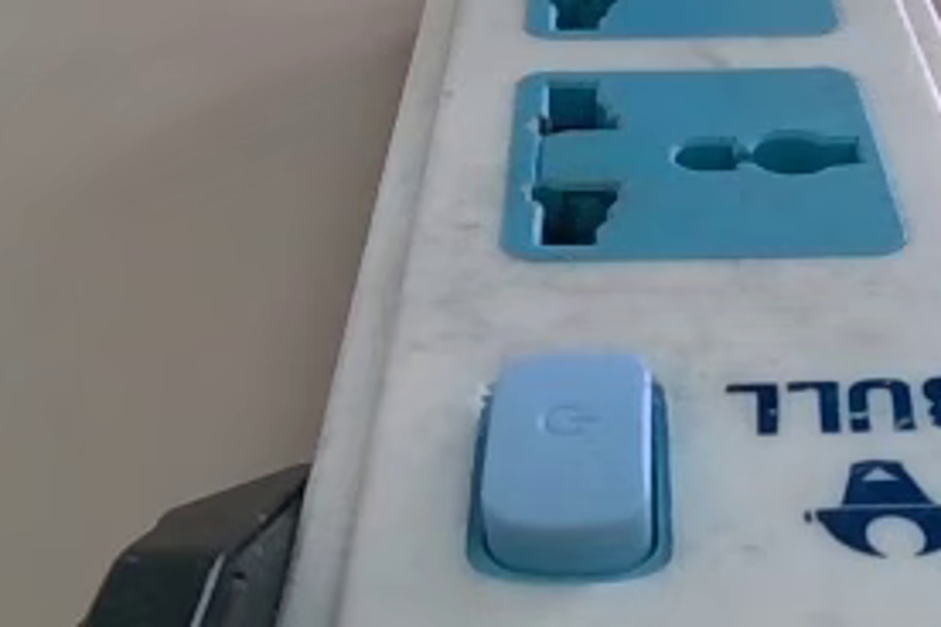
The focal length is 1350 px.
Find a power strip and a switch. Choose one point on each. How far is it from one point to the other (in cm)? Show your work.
Power strip: pixel (738, 594), depth ≈ 8.0 cm
Switch: pixel (571, 461), depth ≈ 8.5 cm
Gap across the image ≈ 1.3 cm
Depth gap = 8.5 − 8.0 = 0.5 cm
Distance = √(gap across the image² + depth gap²) = √(1.3² + 0.5²) = 1.4 cm
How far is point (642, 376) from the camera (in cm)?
9.2
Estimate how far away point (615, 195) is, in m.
0.117
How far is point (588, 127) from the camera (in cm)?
13.5
